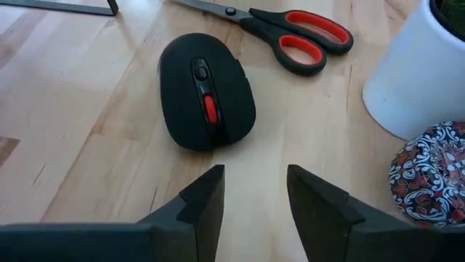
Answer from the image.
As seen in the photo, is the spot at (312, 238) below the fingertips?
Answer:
Yes.
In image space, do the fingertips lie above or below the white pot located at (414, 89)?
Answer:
In the image, the fingertips are below the white pot located at (414, 89).
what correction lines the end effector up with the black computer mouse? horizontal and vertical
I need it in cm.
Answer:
The offset is 2.8 cm to the left and 2.9 cm up.
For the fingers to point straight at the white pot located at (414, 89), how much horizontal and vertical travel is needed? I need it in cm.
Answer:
Roughly 9.8 cm to the right and 3.2 cm up.
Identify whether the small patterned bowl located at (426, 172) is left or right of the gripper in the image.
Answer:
I'm going with right.
